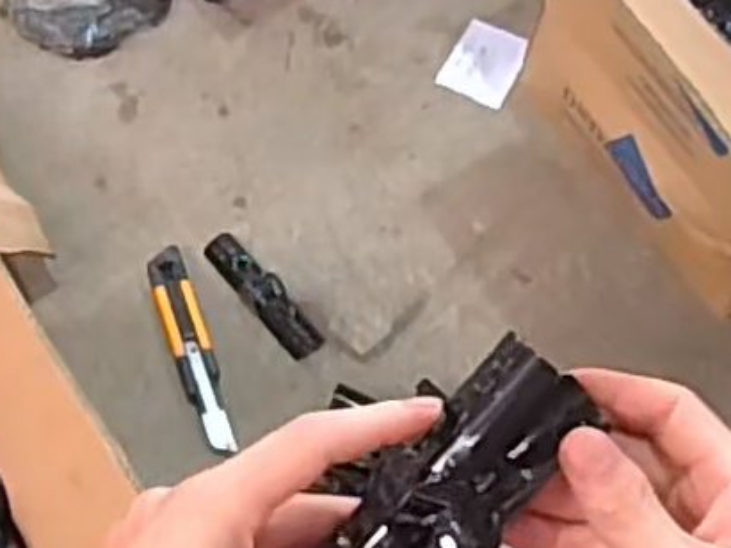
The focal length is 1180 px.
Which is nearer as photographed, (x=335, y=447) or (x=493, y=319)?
(x=335, y=447)

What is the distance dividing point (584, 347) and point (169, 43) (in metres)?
0.481

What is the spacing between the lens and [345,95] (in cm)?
111.2

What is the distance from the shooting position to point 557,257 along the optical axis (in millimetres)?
1054

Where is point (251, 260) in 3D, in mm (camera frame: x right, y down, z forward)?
(-97, -11, 998)

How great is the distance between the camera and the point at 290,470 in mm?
381

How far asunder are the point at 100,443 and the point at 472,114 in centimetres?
59.2

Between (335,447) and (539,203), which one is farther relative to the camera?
(539,203)

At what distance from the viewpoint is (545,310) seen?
102.3 centimetres

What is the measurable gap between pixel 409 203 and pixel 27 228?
33.3 cm

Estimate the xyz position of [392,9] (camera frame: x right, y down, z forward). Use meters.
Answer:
(0.026, -0.264, 1.177)

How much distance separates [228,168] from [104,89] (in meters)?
0.144

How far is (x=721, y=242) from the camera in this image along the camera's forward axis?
3.148 feet

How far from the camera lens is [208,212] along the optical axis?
103.1 centimetres

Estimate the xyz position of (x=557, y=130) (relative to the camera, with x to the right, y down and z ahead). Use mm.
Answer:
(178, -134, 1108)

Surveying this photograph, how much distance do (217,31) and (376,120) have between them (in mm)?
186

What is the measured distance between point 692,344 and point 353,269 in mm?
289

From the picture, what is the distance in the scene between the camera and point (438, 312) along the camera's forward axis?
3.292 feet

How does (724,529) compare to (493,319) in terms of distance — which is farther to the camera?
(493,319)

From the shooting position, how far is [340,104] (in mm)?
1102

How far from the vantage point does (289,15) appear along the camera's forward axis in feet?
3.808
